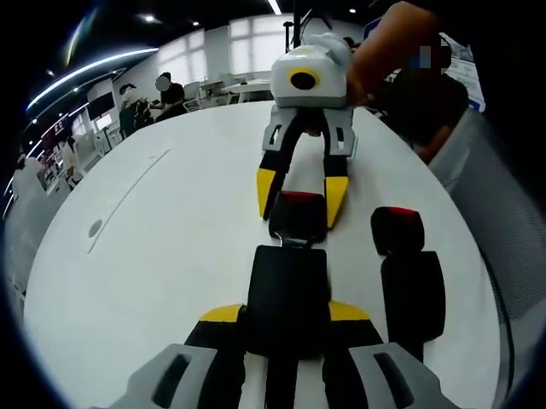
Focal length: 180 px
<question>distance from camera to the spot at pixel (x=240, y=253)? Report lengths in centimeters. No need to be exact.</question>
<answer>16 cm</answer>
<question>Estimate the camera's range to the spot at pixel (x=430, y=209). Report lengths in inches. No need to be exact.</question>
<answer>7 in</answer>
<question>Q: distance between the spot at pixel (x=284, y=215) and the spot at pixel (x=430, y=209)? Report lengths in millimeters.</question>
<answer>205 mm</answer>
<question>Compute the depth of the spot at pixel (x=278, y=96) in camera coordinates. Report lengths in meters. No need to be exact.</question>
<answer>0.16 m</answer>
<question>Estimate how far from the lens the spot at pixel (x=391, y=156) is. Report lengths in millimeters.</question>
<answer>285 mm</answer>
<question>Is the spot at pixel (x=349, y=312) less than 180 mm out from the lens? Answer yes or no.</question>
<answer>yes</answer>
